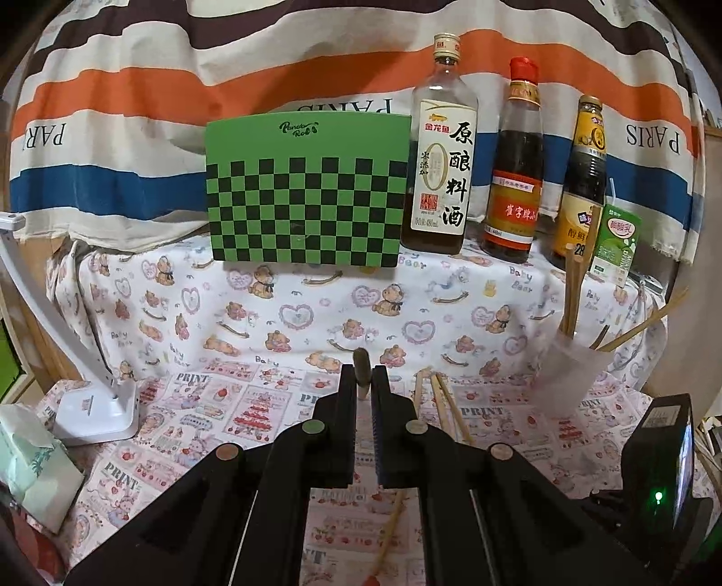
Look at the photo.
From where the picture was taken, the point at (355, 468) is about 20.7 cm away.
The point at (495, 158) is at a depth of 25.9 cm.
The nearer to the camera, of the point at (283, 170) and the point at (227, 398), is the point at (283, 170).
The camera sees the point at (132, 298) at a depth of 28.3 cm.
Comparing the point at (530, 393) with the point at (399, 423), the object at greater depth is the point at (530, 393).
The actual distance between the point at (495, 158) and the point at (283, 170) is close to 23.2 cm.
